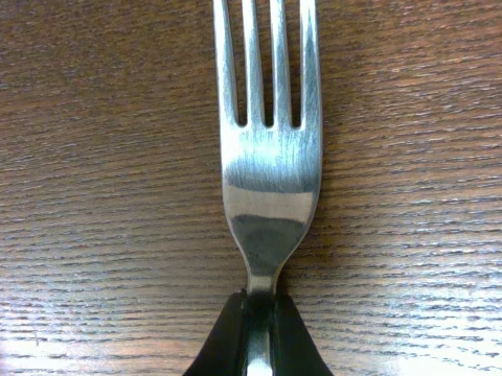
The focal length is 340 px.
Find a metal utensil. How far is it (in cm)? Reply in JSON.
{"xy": [272, 153], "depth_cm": 8.5}
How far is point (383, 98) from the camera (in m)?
0.083
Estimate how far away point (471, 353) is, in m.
0.092
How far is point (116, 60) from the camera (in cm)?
9.3
